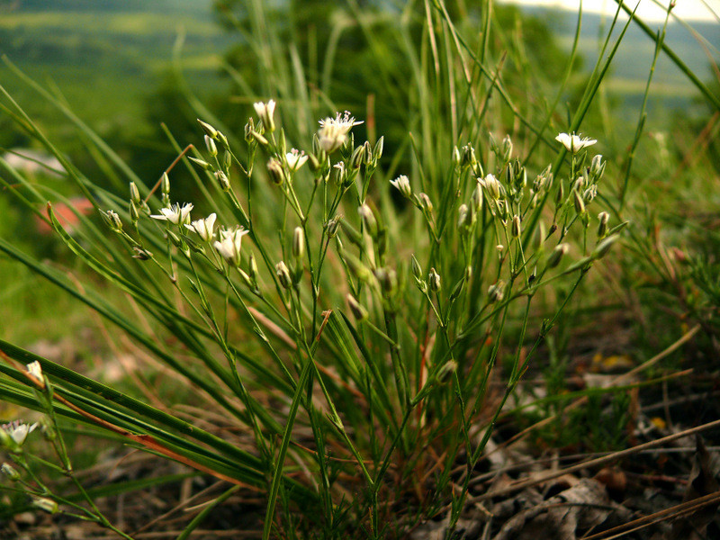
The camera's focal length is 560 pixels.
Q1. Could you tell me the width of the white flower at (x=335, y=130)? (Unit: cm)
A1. I'd say 1.0 cm.

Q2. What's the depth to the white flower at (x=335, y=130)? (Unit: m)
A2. About 0.132 m from the camera.

